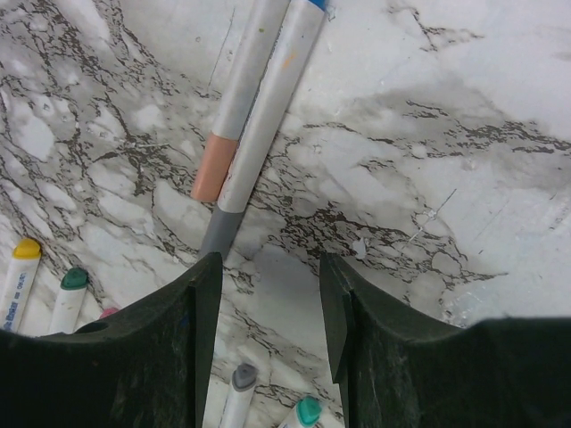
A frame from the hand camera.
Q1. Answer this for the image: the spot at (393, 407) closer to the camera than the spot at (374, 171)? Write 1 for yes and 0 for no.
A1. 1

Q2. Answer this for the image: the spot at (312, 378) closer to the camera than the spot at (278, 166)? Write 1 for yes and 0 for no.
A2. 0

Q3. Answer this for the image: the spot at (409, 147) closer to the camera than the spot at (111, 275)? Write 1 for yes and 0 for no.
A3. 1

